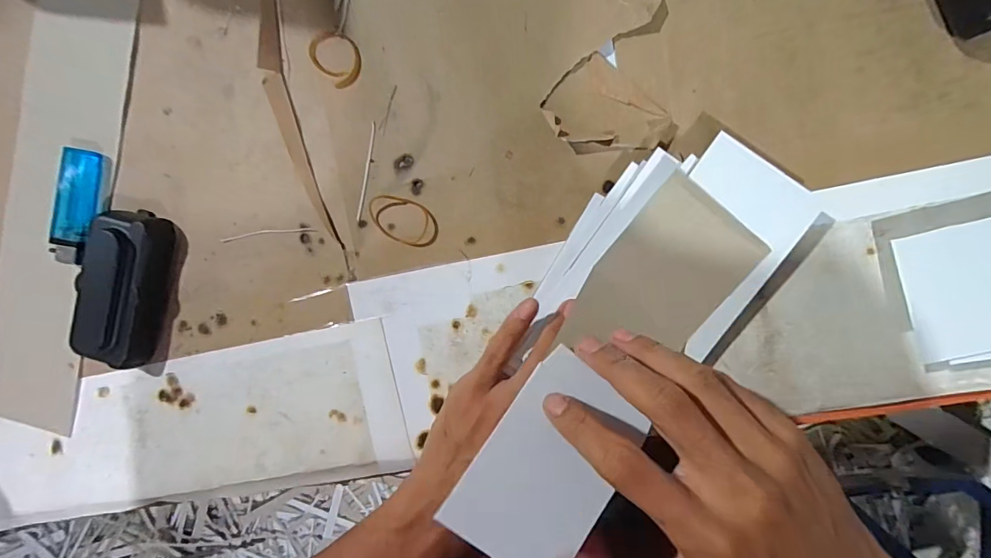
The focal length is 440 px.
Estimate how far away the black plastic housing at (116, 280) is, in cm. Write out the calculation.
Edge pixels: (141, 210), (112, 368)
True size ≈ 11.2 cm
Size in the image = √((141 − 112)² + (368 − 210)²) = 161 px
Distance from the camera = focal length × true size / size in the image = 440 × 11.2 / 161 = 30.6 cm
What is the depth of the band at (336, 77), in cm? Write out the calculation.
Edge pixels: (335, 32), (335, 88)
True size ≈ 3.7 cm
Size in the image = 88 − 32 = 56 px
Distance from the camera = focal length × true size / size in the image = 440 × 3.7 / 56 = 29.1 cm
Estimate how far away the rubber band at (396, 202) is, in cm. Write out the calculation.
Edge pixels: (368, 208), (439, 233)
True size ≈ 5.1 cm
Size in the image = √((439 − 368)² + (233 − 208)²) = 75 px
Distance from the camera = focal length × true size / size in the image = 440 × 5.1 / 75 = 29.9 cm
